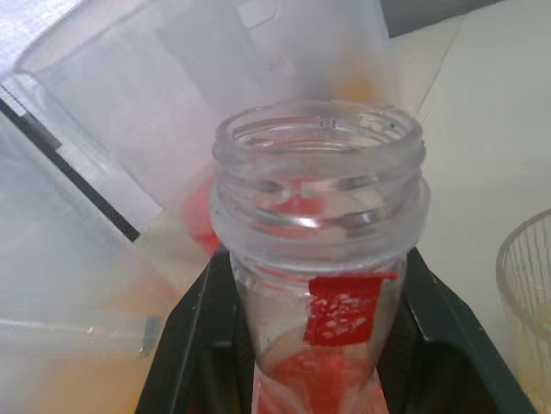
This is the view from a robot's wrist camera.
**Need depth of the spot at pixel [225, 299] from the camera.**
about 6.2 cm

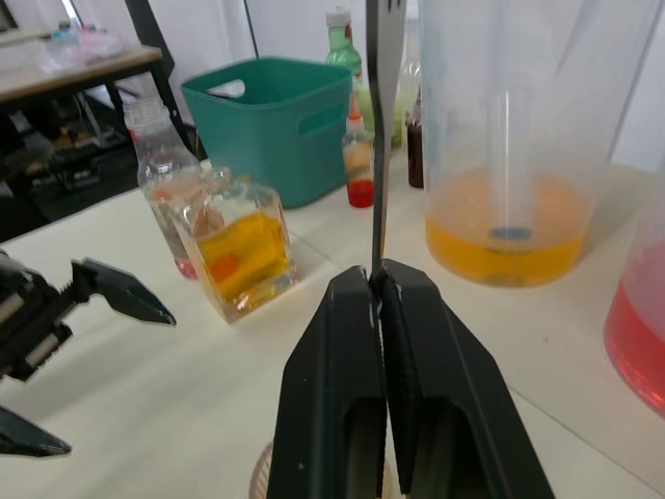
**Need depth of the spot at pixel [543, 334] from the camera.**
about 35.5 cm

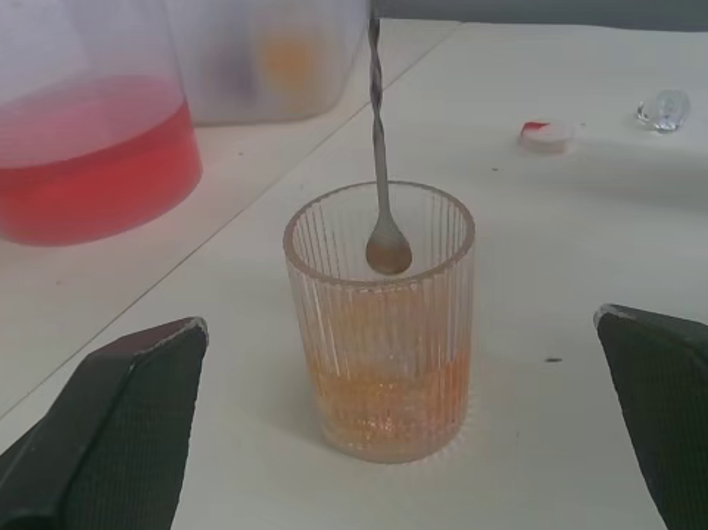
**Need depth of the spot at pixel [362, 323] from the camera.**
about 19.3 cm

